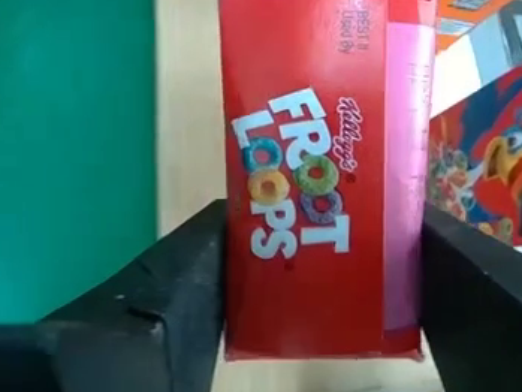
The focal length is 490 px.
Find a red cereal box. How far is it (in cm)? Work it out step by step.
Location: (326, 45)
Edge pixels: (226, 169), (424, 169)
Apparent span = 424 - 226 = 198 px
Actual span ≈ 3.5 cm
Depth = focal length · actual span / apparent span = 490 · 3.5 / 198 = 8.7 cm
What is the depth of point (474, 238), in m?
0.08
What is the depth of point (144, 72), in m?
0.28
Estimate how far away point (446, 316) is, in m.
0.08
